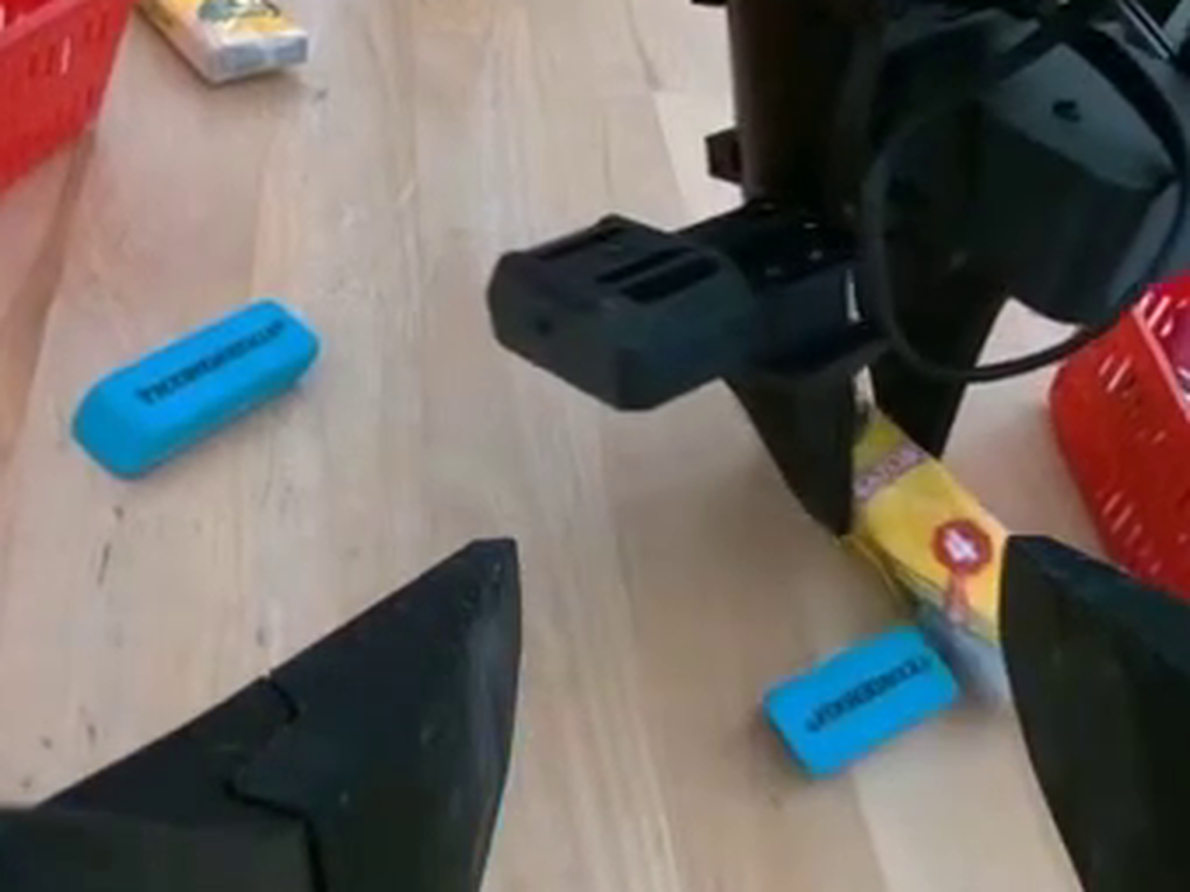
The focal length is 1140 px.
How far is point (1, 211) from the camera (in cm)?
30.0
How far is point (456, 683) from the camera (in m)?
0.08
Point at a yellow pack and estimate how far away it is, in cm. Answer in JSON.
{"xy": [211, 12], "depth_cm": 36.0}
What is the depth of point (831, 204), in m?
0.24
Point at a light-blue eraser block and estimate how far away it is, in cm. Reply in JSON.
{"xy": [236, 362], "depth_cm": 27.5}
